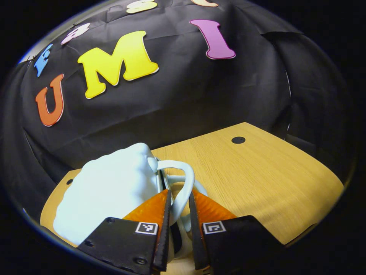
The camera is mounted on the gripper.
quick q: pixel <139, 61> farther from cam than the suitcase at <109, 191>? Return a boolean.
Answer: True
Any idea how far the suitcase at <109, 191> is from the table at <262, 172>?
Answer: 33.9 cm.
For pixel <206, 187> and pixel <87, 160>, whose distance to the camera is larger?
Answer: Pixel <87, 160>.
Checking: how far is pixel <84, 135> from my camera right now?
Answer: 42.7 cm.
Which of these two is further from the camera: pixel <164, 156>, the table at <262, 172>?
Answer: Pixel <164, 156>.
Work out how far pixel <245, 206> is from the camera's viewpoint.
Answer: 19.1 cm.
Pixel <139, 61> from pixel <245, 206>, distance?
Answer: 60.4 cm.
